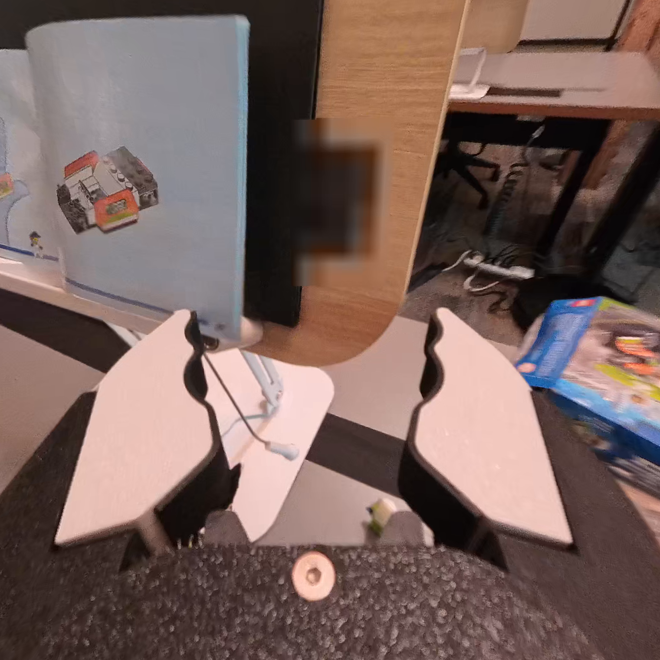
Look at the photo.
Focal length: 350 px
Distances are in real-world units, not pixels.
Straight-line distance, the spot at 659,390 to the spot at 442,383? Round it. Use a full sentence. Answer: As the crow flies, the spot at 659,390 to the spot at 442,383 is 0.28 metres.
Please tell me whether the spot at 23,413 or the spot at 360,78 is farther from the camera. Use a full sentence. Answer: Measured from the camera, the farther of the spot at 23,413 and the spot at 360,78 is the spot at 23,413.
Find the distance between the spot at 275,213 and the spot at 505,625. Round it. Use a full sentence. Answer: In the real scene, the spot at 275,213 and the spot at 505,625 are separated by 0.13 metres, point to point.
